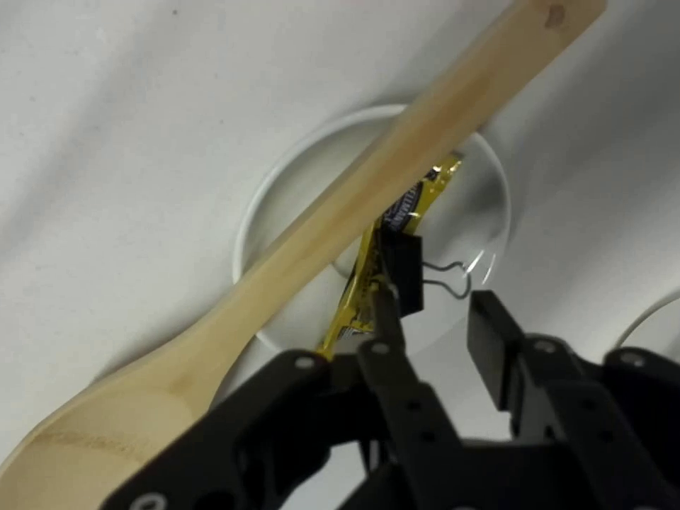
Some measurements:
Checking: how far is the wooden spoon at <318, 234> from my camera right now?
roughly 18.4 cm
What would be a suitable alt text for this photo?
A black gripper reaches toward a round white dish holding a yellow packet and a black binder clip, with a wooden spoon lying across it.
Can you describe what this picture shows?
Seen from above, a wooden spoon lies across a round white dish containing a shiny yellow packet and a black binder clip, with black gripper fingers at the bottom and part of another round white object at the right edge.
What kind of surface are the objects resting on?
They are on a plain, pale white or light grey surface with soft shadows across it.
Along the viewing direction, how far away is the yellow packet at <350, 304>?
roughly 21.6 cm
